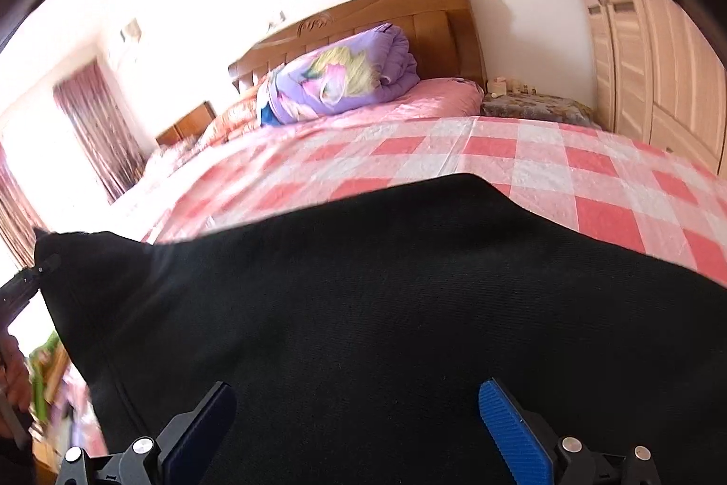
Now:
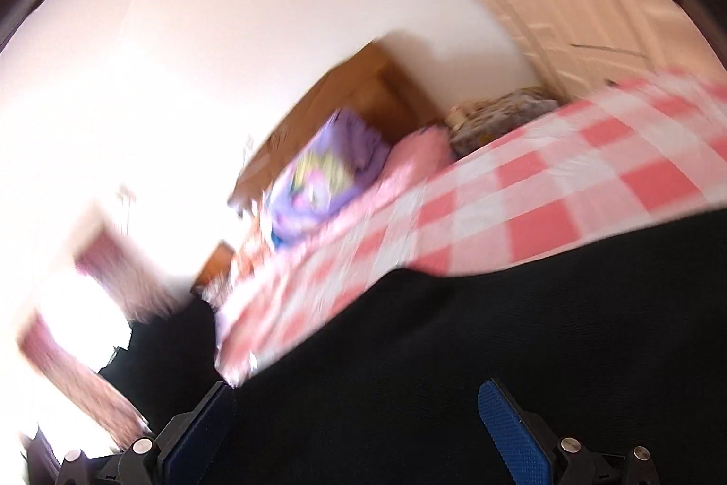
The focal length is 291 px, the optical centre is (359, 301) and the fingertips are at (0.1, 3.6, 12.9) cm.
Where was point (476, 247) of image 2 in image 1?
[541, 202]
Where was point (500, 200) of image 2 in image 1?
[568, 175]
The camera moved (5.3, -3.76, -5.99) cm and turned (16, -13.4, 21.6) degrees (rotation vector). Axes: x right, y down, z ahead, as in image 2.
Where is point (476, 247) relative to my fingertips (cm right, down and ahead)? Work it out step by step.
Match in image 1: (541, 202)
Lens distortion: too large to triangulate
Depth by eye ≈ 23.5 cm
Right of the camera ≈ 10.2 cm
Down from the camera ≈ -4.7 cm
Offset = (right, down, depth) − fingertips = (10.2, -4.7, 23.5) − (0.1, 3.6, 12.9) = (10.1, -8.3, 10.6) cm
Would closing now pinch that exact spot? no
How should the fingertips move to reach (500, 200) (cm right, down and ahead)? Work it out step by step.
Match in image 1: (568, 175)
Lens distortion: too large to triangulate
Depth by eye ≈ 25.0 cm
Right of the camera ≈ 14.0 cm
Down from the camera ≈ -10.0 cm
Offset = (right, down, depth) − fingertips = (14.0, -10.0, 25.0) − (0.1, 3.6, 12.9) = (13.9, -13.6, 12.1) cm
Would closing now pinch that exact spot? no
